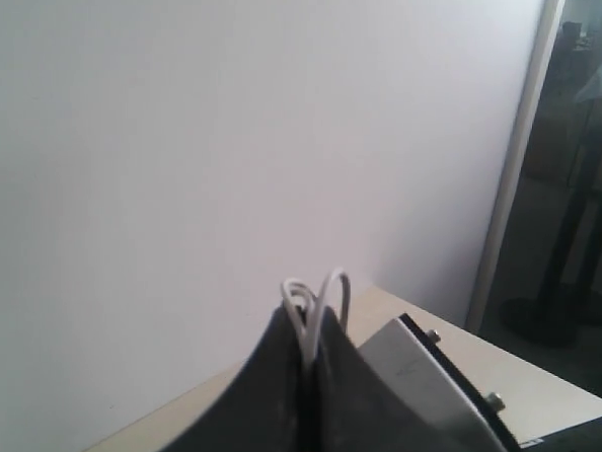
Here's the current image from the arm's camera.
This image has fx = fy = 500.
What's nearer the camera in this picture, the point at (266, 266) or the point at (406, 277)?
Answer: the point at (266, 266)
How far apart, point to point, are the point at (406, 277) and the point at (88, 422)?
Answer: About 0.703 m, straight-line.
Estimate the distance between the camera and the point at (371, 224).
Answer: Its depth is about 0.906 m.
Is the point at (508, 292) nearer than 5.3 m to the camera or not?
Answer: yes
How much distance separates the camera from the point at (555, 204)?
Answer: About 3.549 m from the camera.
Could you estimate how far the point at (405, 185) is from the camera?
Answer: It's 0.953 m away.
